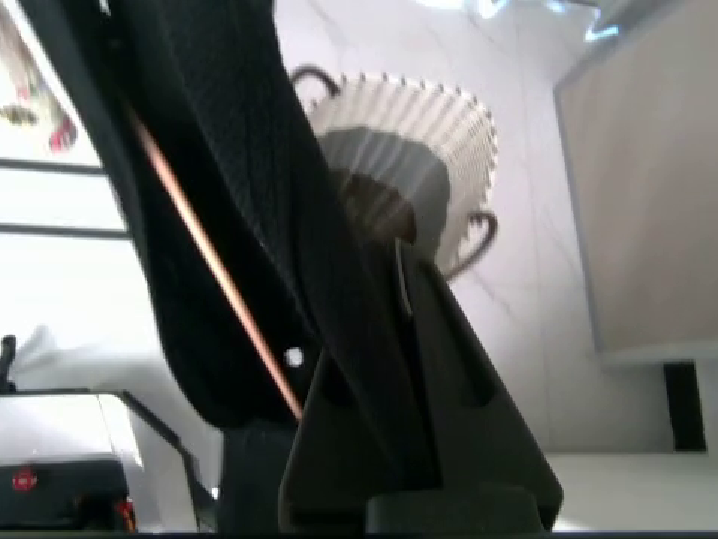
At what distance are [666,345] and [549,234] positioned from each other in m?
0.386

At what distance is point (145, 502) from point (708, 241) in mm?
1159

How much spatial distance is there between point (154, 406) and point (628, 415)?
3.836 ft

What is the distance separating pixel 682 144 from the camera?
1.063 metres

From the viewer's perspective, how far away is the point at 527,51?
54.77 inches

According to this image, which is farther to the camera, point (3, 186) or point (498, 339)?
point (498, 339)

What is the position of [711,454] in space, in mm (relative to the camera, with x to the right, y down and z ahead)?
(823, 432, 1125)

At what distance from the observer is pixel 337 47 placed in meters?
1.241

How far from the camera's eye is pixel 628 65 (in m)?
1.201

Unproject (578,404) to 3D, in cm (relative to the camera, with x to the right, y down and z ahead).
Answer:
(55.8, 34.5, 123.1)

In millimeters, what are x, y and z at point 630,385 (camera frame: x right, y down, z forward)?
(719, 307, 1280)

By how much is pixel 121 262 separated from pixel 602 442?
1.228m

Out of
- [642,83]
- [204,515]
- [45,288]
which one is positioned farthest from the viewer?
[642,83]

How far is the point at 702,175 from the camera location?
1.020 meters

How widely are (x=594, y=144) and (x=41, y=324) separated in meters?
1.386

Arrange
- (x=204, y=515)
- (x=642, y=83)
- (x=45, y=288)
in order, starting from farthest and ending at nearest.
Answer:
1. (x=642, y=83)
2. (x=45, y=288)
3. (x=204, y=515)

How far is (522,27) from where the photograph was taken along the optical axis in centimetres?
139.8

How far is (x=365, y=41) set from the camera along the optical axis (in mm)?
1269

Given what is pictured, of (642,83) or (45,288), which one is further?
(642,83)

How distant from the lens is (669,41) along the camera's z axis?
43.35 inches

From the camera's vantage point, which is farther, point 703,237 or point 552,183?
point 552,183

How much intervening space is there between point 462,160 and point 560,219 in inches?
22.85

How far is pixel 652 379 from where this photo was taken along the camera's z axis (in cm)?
129.9
